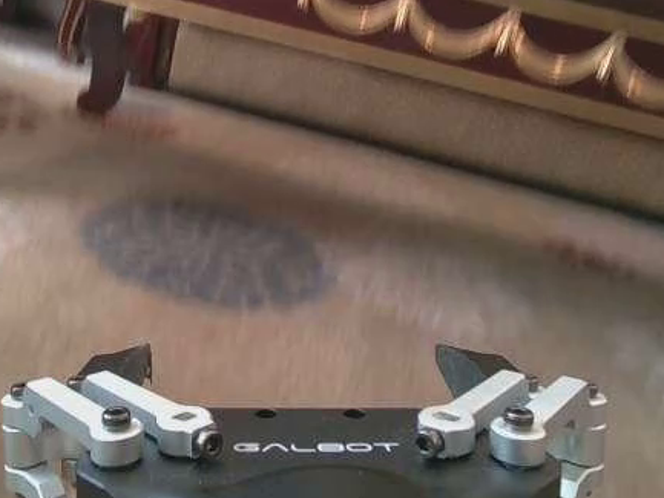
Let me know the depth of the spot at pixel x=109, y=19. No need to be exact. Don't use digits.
one thousand three hundred ten millimetres

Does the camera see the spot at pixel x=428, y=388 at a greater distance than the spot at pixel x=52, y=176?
nope

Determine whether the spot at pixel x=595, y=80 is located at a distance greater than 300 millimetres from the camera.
yep

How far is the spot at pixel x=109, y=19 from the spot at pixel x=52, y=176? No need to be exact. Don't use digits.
five hundred fifty-four millimetres

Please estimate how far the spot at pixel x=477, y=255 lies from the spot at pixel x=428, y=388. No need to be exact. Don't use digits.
five hundred thirty-six millimetres

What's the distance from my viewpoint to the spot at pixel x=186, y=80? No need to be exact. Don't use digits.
one thousand eight hundred forty-four millimetres

